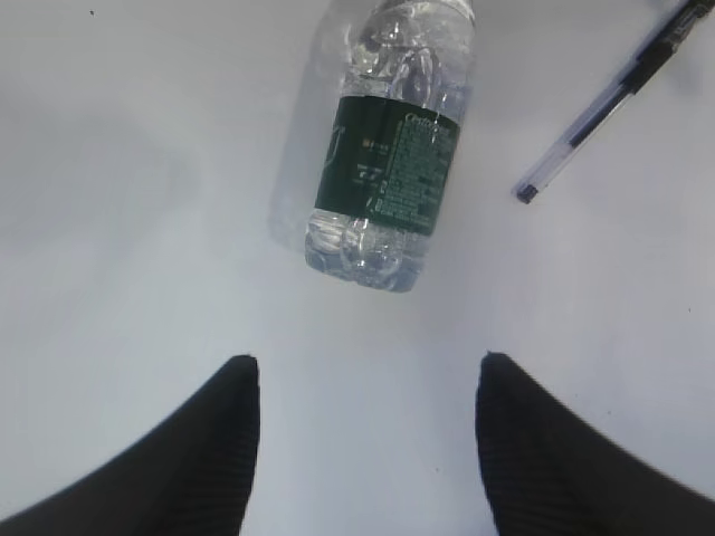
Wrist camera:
What's the distance from my viewpoint to point (701, 422)? Answer: 32.1 centimeters
What's the distance from my viewpoint to point (73, 146)? Answer: 28.5 centimeters
What's the distance from my viewpoint to point (630, 204)? Answer: 30.8 centimeters
What's the distance from my viewpoint to the pen at (609, 105)? Answer: 30.2 centimeters
What's the distance from my viewpoint to point (256, 176)? Answer: 29.2 centimeters
What's the distance from my viewpoint to point (617, 209)? Answer: 30.8 centimeters
Tell me the distance from the viewpoint to point (458, 390). Answer: 30.8 centimeters
